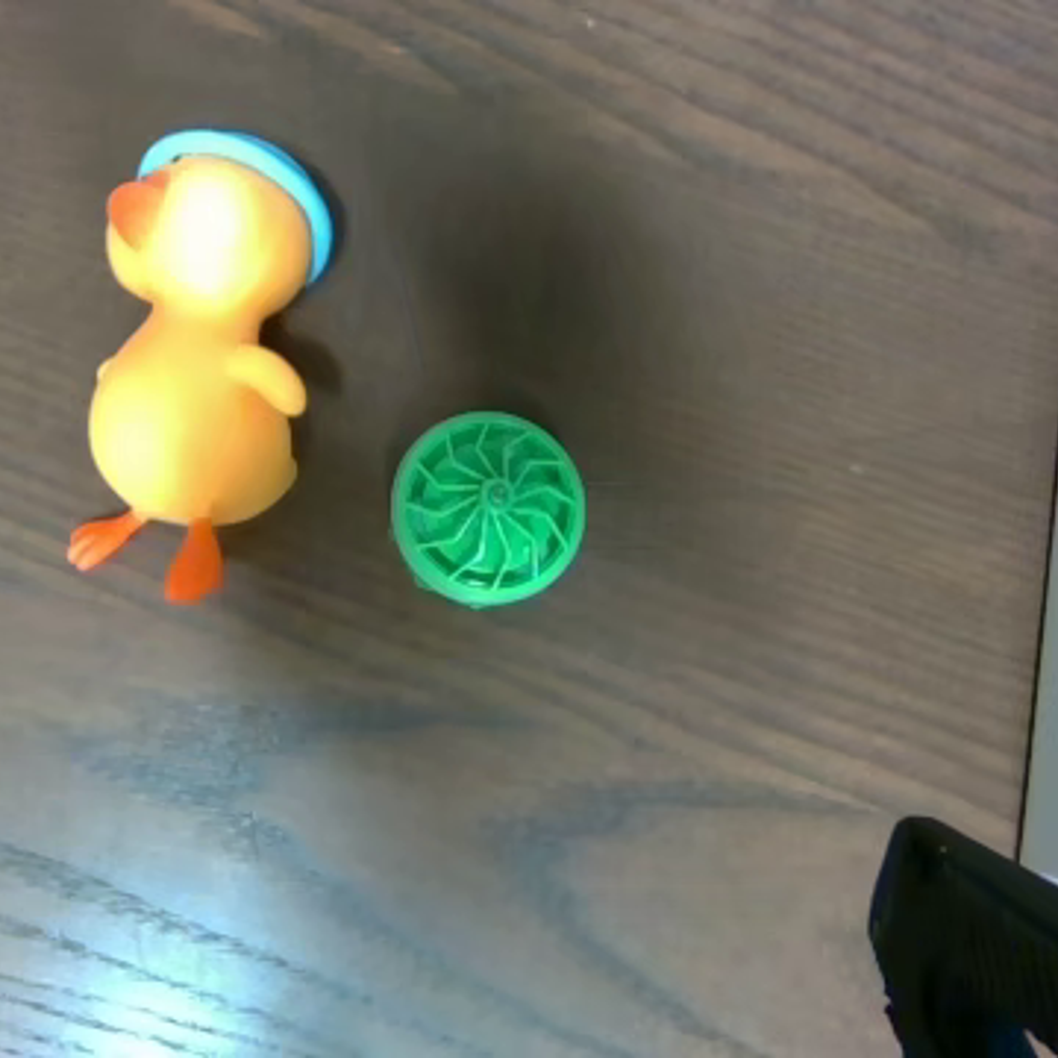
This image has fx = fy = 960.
Imagine someone sliding the duck at pixel 218,230 over to the green toy at pixel 489,483. Right or left, in the image?
right
Is the green toy at pixel 489,483 narrow enough to fit between gripper fingers opened all the way to 20 millimetres? Reply YES or NO.
NO
Up or down in the image: which way must the duck at pixel 218,230 move to reach the green toy at pixel 489,483?
down
